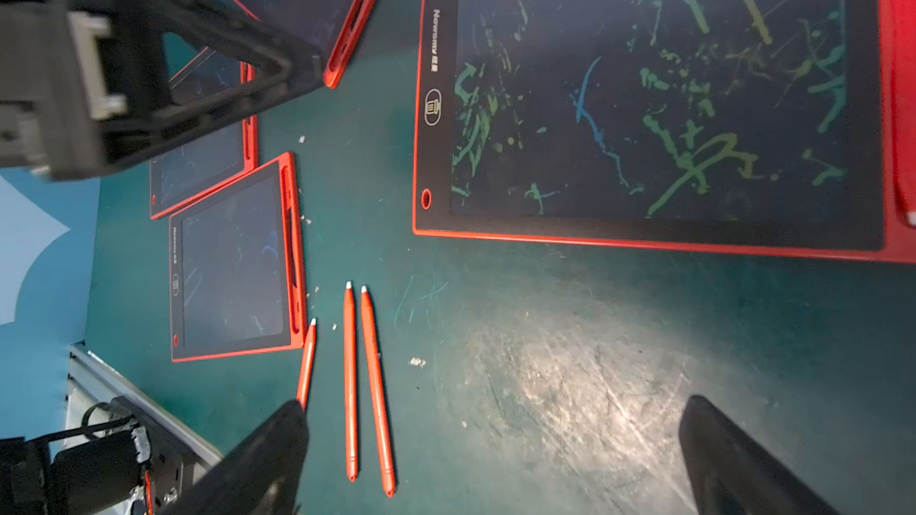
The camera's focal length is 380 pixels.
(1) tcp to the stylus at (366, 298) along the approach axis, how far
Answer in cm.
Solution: 14.0 centimetres.
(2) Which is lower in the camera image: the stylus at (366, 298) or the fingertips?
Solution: The fingertips are lower in the camera image.
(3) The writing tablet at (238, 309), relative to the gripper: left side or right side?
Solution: Confirmed: left.
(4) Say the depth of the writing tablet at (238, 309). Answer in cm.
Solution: 33.8 centimetres, roughly.
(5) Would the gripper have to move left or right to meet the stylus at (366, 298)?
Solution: I'm going with left.
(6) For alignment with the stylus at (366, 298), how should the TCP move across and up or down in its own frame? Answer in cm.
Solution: In the tool frame, pointing the fingers straight at the stylus at (366, 298) calls for a shift of 8.1 centimetres left and 7.5 centimetres down.
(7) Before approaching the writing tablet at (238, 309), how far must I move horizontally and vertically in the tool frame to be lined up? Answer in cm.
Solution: Move the gripper 22.2 centimetres left and 13.7 centimetres down.
